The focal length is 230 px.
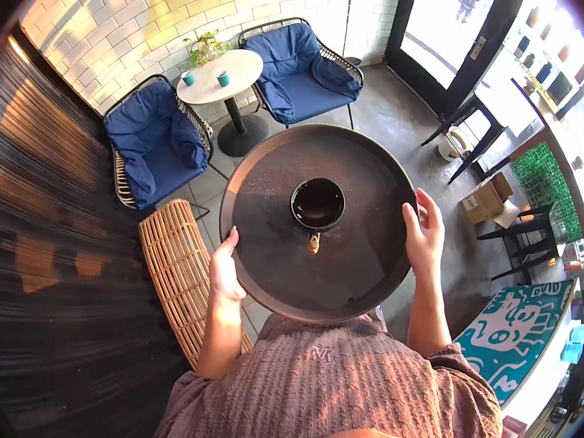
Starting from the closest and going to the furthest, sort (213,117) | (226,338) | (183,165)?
(226,338)
(183,165)
(213,117)

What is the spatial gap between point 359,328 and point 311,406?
219mm

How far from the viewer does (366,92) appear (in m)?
1.782

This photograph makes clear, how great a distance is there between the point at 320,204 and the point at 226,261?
7.04 inches

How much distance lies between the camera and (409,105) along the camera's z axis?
1.712m

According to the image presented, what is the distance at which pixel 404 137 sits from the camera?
1697 mm

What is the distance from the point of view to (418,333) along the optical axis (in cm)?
31.7

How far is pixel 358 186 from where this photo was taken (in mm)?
380

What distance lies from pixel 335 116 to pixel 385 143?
0.481 meters

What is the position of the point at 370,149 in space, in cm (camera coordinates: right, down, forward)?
(14.4, -12.8, 38.3)

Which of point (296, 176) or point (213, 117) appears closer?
point (296, 176)

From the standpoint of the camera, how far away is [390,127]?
1.712 m

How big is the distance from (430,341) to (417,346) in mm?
35

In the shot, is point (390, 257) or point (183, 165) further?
point (183, 165)

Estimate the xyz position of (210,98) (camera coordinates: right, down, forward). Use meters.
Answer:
(-0.471, -0.708, 1.113)

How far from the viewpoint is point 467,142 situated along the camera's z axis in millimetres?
1558

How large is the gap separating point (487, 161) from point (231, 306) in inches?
112.62

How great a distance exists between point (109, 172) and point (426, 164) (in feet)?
8.018

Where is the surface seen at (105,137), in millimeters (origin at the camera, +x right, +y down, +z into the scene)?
(-1306, -585, 1093)

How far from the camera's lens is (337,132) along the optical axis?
0.396 m

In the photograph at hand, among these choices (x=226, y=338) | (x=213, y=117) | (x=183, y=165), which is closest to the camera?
(x=226, y=338)

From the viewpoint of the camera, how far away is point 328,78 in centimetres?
131.8
